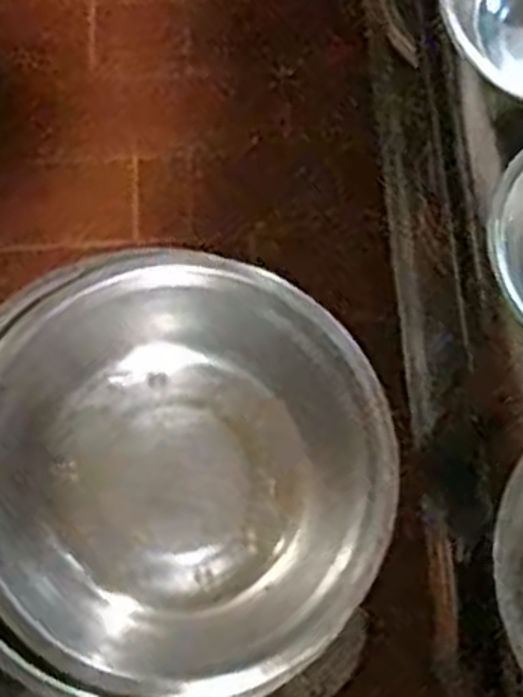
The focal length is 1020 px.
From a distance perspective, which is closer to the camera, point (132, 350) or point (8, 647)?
point (8, 647)

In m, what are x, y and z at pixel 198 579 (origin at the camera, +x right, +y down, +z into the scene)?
(-0.037, 0.138, 0.621)

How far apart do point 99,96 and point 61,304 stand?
1139 mm

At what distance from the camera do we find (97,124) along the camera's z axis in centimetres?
164.8

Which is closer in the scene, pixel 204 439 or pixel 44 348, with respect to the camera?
pixel 44 348

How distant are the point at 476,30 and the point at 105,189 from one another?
3.099 feet

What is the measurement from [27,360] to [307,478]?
0.600 ft

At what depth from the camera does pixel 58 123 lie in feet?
5.41

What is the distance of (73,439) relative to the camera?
62.5cm

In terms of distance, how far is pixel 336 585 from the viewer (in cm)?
56.8

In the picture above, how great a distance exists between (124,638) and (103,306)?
18.3 cm

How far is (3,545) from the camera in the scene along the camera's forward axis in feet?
1.82

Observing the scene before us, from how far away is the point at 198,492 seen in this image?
2.082 ft

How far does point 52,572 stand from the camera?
563mm

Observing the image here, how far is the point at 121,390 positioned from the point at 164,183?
3.527 feet

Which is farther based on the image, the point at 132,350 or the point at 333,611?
the point at 132,350

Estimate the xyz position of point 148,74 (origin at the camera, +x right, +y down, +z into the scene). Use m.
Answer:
(-0.178, -0.433, 1.620)

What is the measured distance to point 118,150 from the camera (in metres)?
1.65

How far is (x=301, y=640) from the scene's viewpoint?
55.7cm

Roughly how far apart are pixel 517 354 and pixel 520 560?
0.17 meters

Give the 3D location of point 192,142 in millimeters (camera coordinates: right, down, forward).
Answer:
(-110, -330, 1642)
